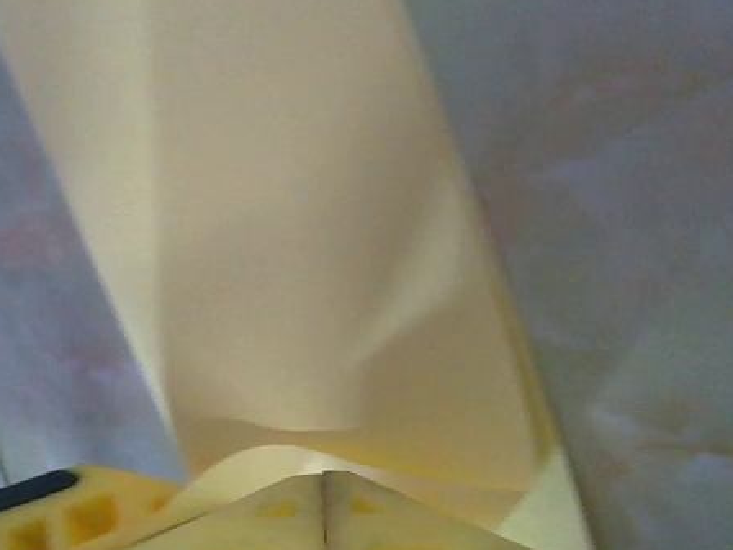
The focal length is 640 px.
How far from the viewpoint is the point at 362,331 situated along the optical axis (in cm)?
9.1

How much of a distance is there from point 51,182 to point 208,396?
0.063 metres

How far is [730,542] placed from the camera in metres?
0.067

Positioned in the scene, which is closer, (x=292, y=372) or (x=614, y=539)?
(x=614, y=539)

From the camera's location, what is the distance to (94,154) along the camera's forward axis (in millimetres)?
122

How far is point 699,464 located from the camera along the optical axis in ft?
0.217

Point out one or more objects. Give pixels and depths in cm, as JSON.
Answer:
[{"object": "sheet", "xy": [259, 190], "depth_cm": 9.3}]

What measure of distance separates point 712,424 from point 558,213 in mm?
25

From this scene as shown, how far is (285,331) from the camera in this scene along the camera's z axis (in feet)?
0.335

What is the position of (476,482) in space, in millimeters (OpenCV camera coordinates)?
(15, 28, 87)

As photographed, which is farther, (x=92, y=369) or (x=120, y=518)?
(x=92, y=369)

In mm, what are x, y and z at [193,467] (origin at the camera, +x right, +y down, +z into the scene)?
(-40, 44, 145)

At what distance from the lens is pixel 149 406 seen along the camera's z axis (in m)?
0.149

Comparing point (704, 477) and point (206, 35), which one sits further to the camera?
point (206, 35)

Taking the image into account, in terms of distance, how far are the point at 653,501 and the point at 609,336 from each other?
0.063ft

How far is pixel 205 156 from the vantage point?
99 mm

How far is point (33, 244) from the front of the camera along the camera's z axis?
0.161m

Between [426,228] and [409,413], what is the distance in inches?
1.12
